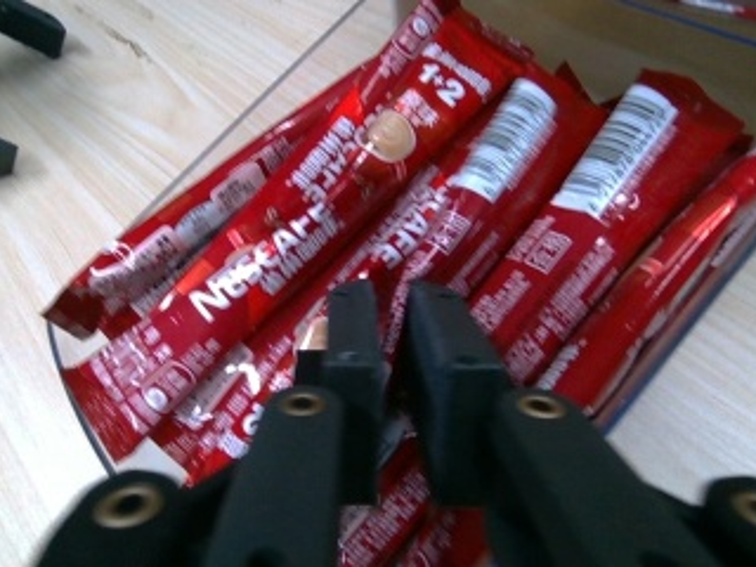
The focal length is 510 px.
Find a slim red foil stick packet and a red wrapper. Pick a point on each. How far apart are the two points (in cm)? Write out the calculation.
Slim red foil stick packet: at (584, 374), depth ≈ 9.7 cm
Red wrapper: at (650, 159), depth ≈ 11.1 cm
Difference across the image ≈ 4.9 cm
Depth difference = 11.1 − 9.7 = 1.4 cm
Total distance = √(difference across the image² + depth difference²) = √(4.9² + 1.4²) = 5.1 cm
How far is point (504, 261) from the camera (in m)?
0.115
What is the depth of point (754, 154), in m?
0.103
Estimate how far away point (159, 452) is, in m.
0.128
